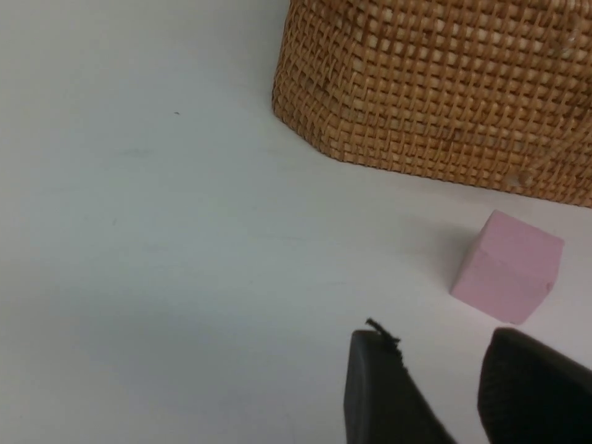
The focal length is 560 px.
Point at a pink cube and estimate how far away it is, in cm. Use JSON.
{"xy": [507, 266], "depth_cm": 25.3}
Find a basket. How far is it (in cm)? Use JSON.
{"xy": [446, 86], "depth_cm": 29.8}
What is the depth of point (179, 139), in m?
0.334
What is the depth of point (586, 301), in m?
0.290
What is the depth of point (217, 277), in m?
0.263
